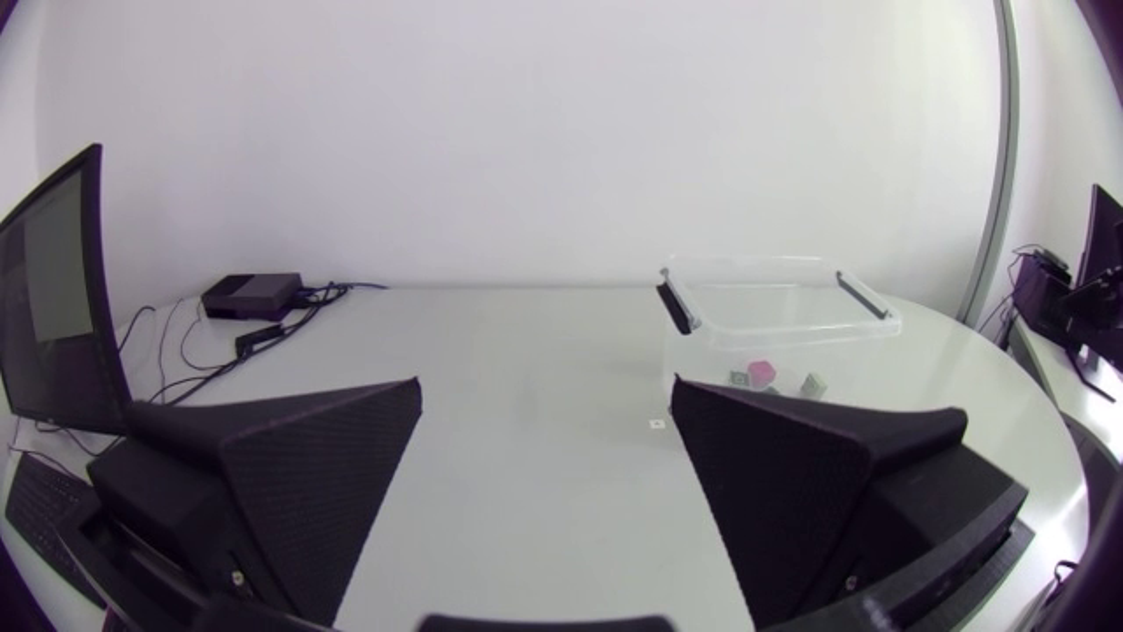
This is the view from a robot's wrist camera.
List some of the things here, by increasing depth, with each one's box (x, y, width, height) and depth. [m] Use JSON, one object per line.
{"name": "pink object", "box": [747, 362, 29, 28], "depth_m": 0.349}
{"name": "clear plastic container", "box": [660, 256, 242, 144], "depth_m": 0.515}

